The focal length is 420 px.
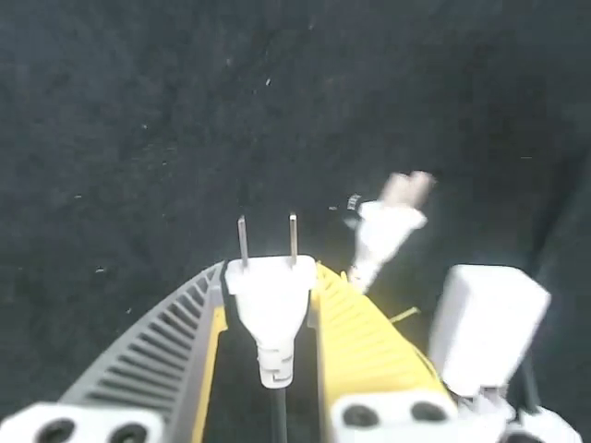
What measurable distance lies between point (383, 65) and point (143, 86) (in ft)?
0.271

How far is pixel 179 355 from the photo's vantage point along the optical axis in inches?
3.53

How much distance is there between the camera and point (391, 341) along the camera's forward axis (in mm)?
96

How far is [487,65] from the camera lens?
5.79 inches

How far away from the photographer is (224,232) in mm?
160

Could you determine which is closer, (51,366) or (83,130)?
(83,130)

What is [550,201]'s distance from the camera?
0.536 feet

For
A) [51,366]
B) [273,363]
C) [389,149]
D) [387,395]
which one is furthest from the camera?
[51,366]

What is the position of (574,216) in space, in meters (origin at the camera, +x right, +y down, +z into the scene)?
(0.116, 0.000, 0.168)

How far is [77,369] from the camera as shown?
0.178 metres

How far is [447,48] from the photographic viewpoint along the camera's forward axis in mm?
145

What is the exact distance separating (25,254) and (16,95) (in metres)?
0.059

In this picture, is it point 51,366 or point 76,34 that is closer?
point 76,34

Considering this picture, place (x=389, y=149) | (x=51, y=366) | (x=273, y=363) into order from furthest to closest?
(x=51, y=366) > (x=389, y=149) > (x=273, y=363)

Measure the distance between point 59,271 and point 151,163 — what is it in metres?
0.058

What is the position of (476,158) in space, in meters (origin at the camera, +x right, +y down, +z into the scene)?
(0.071, -0.021, 0.157)

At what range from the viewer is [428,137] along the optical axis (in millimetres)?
152

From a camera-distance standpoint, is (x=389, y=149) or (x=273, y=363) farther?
(x=389, y=149)

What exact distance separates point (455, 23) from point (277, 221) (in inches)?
3.64

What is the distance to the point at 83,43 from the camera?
5.50 inches

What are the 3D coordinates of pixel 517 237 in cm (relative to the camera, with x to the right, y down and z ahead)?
(9.2, 0.9, 16.7)

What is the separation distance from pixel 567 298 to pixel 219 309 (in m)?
0.150

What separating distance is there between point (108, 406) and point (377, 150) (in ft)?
0.386
